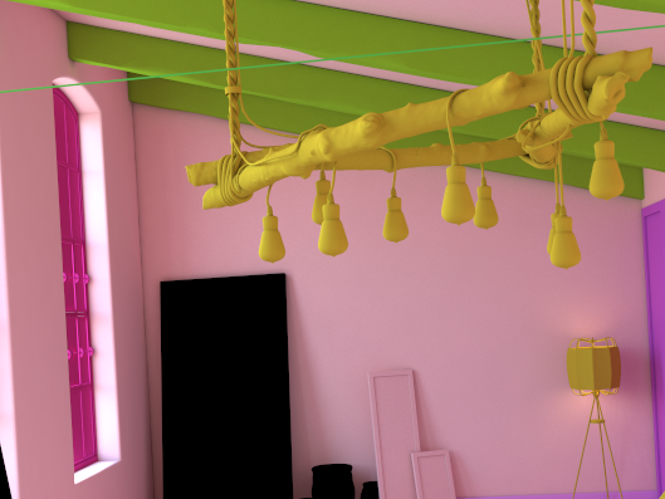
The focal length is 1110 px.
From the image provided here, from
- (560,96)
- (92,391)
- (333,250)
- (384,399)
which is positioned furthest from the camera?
(384,399)

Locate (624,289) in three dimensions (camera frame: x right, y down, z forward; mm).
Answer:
(2551, 356, 9840)

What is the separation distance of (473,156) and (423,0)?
169cm

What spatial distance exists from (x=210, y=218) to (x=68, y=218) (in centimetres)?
165

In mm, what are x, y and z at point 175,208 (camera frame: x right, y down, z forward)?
(-1438, -377, 10189)

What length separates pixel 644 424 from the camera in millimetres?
9762

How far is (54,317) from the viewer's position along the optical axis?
7654 mm

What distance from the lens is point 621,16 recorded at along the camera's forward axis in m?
5.51

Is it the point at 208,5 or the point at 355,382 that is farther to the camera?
the point at 355,382

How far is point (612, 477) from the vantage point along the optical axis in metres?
9.76

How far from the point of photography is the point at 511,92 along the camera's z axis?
327 centimetres

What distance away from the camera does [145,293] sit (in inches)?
401

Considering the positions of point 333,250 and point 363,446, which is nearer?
point 333,250

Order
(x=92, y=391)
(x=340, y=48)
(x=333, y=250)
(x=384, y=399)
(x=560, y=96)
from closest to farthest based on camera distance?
(x=560, y=96) < (x=333, y=250) < (x=340, y=48) < (x=92, y=391) < (x=384, y=399)

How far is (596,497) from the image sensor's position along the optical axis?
9.75 m

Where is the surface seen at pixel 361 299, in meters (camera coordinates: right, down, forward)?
(0.26, 0.45, 10.02)

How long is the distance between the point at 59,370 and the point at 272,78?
2.62 m

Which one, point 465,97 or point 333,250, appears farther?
point 333,250

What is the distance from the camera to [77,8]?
257 inches

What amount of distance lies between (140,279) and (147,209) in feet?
2.15

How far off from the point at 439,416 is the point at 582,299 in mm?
1626

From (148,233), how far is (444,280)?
2722mm

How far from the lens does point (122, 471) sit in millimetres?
9069
